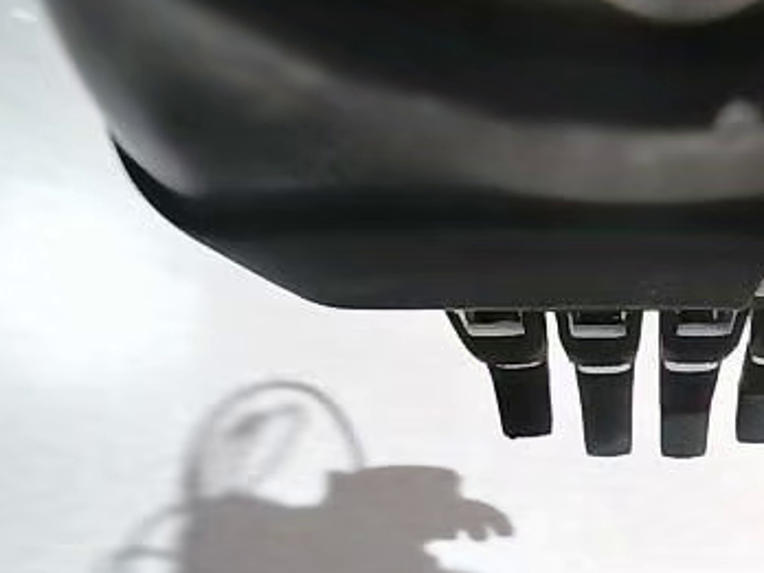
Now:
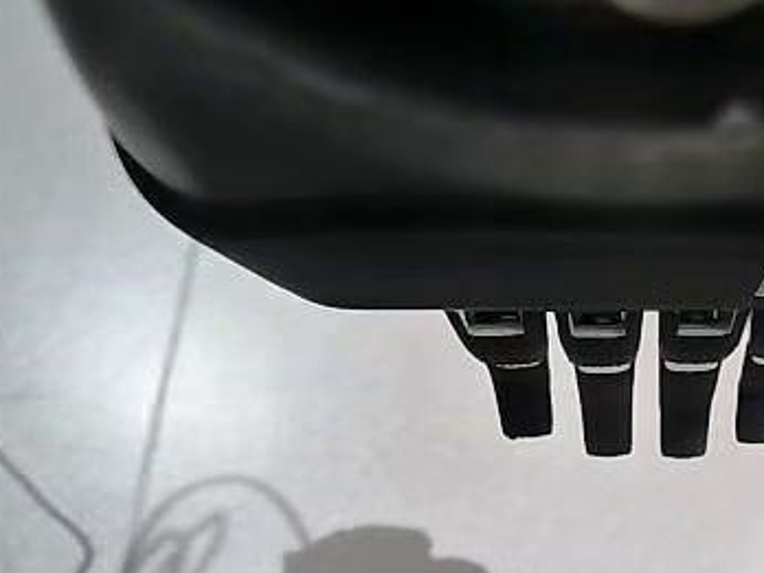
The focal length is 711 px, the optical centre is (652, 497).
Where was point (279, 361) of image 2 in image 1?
[39, 170]
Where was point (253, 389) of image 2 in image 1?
[16, 206]
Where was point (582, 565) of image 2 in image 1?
[433, 357]
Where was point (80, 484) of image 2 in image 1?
out of view
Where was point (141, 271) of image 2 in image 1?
out of view
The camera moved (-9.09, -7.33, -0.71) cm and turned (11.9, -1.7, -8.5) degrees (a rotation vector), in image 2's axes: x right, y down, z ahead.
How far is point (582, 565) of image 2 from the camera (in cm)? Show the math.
In image 1: (433, 357)
Lens distortion: small
Without the rotation = (433, 357) rotated by (-11.9, 1.7, 8.5) degrees = (472, 478)
Shift in x = 472 − 582 = -110 px
Pixels from centre = 472 − 652 = -180 px
Depth = (focal length × move right − pixels from centre × move ahead) ÷ shift = (711 × (-9.09) − (-180) × (-0.71)) ÷ (-110) = (-6462.99 − 127.8) ÷ (-110) = -6590.79 ÷ (-110) = 59.9 cm
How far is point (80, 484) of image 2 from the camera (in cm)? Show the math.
In image 1: out of view, so can't triangulate
Depth ≈ 47.9 cm
